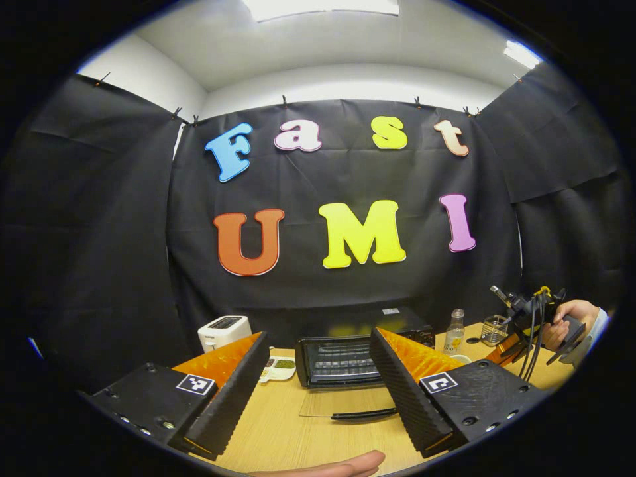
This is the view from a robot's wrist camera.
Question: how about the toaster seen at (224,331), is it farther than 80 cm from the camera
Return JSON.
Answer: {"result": false}

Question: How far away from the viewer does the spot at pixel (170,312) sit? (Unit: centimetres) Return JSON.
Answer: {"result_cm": 71.2}

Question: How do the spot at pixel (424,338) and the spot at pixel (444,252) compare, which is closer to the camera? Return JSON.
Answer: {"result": "spot at pixel (424,338)"}

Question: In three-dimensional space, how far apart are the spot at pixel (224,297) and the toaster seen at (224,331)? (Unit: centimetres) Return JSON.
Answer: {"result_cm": 29.5}

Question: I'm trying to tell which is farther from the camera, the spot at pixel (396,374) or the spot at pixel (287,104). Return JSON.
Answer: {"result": "spot at pixel (287,104)"}

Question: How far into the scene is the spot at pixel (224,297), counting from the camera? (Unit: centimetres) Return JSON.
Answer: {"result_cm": 81.0}

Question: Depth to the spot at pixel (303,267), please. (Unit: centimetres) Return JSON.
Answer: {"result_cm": 82.7}

